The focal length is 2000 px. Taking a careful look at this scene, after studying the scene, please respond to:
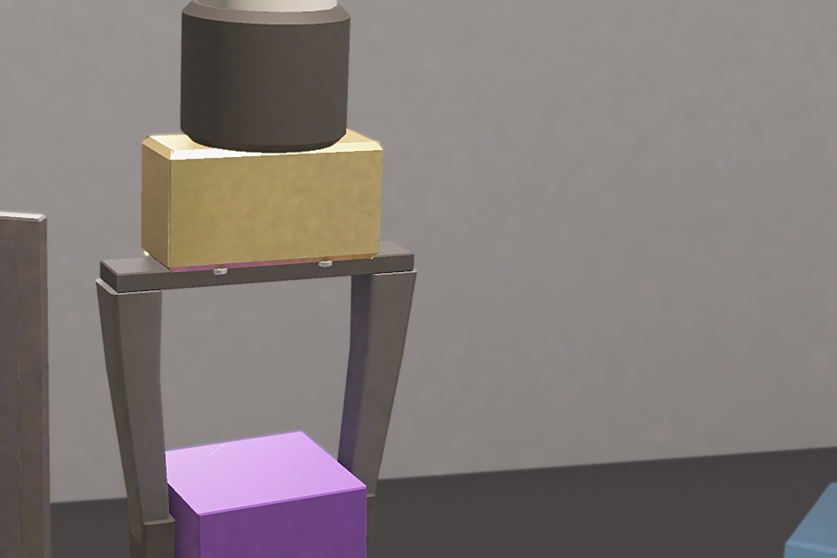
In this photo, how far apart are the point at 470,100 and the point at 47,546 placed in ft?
11.51

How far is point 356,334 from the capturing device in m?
0.64

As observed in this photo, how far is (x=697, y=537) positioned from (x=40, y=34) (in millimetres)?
1680

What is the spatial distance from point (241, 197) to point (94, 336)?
3604 millimetres

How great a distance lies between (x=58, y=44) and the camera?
13.009ft

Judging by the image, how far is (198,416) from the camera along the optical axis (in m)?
4.25

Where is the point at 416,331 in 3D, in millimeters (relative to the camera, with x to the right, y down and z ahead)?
(-5, 115, 4345)

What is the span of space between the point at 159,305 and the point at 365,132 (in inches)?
142.44

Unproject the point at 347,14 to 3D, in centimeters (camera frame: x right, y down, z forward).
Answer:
(-2.1, -7.8, 59.2)

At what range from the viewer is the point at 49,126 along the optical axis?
400.1cm

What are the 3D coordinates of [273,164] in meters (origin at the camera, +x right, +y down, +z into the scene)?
(-0.043, -0.034, 0.593)

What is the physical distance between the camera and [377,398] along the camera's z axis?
634 mm

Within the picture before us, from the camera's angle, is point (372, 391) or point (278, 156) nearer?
point (278, 156)

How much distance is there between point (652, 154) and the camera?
173.28 inches

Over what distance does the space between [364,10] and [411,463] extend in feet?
3.31

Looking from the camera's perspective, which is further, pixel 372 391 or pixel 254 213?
pixel 372 391

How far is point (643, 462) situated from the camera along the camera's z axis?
4574 mm

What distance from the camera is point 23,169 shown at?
13.149ft

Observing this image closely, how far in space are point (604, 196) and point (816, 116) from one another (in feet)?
1.74

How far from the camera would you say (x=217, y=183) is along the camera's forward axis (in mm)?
587
